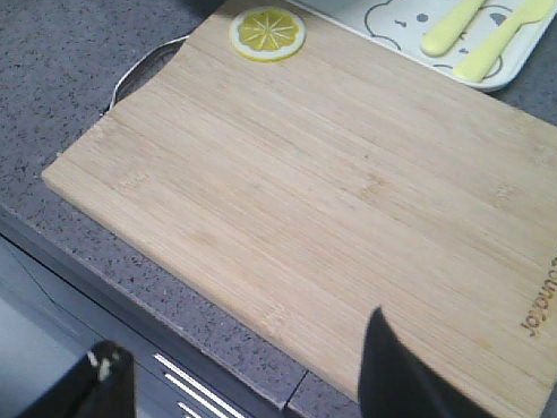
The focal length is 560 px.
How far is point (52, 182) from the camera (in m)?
0.374
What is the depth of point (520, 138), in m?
0.384
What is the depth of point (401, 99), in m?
0.403
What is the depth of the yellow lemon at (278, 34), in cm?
43.5
